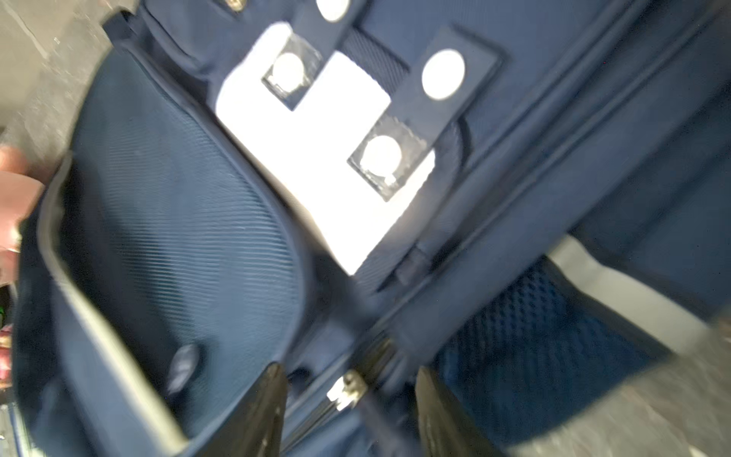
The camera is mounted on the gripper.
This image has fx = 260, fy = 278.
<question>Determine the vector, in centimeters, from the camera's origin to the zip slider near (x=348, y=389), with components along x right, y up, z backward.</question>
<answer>(-0.1, -5.9, -10.0)</answer>
